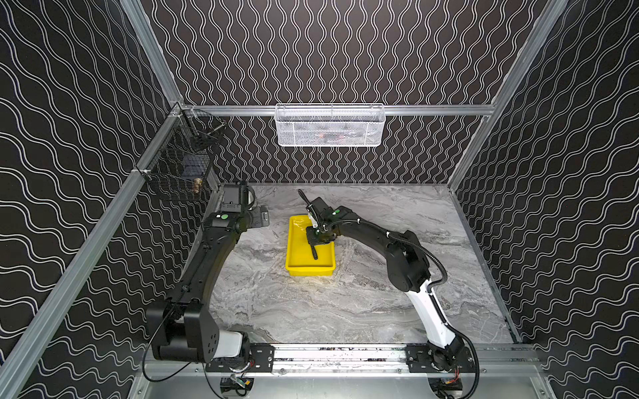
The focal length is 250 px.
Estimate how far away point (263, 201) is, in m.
1.17
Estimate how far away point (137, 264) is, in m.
0.75
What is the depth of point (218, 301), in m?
0.87
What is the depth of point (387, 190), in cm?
121.1
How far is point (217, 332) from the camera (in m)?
0.48
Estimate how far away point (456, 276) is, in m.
0.93
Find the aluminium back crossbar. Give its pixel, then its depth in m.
(206, 110), 0.938 m
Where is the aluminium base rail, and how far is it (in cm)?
(289, 359), 77.2 cm
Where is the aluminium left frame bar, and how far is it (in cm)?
(73, 263), 53.3 cm
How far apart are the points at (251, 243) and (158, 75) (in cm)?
66.9
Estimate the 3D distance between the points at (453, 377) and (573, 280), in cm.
42.1
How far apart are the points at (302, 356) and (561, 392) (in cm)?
72.9
